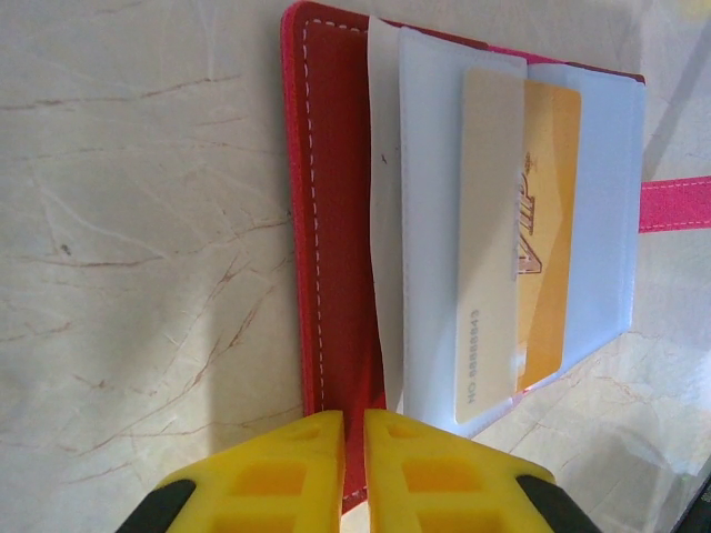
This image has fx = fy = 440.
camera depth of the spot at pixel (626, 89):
6 in.
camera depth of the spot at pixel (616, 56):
6 in.
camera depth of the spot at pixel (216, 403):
3 in.
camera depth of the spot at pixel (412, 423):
3 in.
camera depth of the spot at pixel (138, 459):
3 in.
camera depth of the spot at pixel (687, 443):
12 in.
